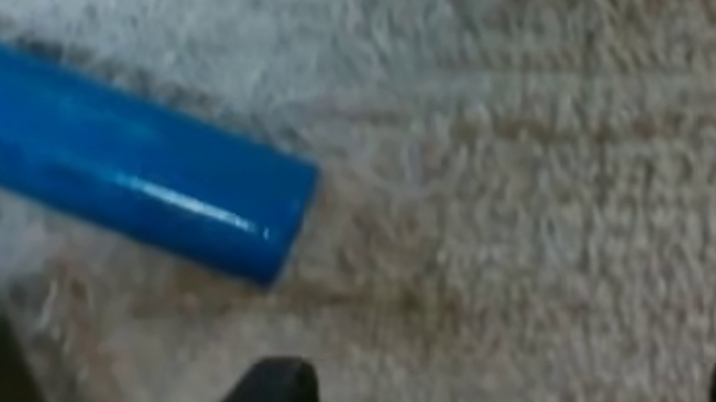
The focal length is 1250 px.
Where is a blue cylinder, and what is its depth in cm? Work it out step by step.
Pixel: (197, 191)
Opposite edges: (36, 198), (83, 76)
Apparent size = √((83 - 36)² + (198 - 76)²) = 131 px
Actual size ≈ 1.7 cm
Distance from the camera = focal length · actual size / apparent size = 1250 · 1.7 / 131 = 16.2 cm
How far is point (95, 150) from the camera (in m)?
0.162
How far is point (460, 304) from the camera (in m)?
0.178
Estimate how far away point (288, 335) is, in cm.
17.9
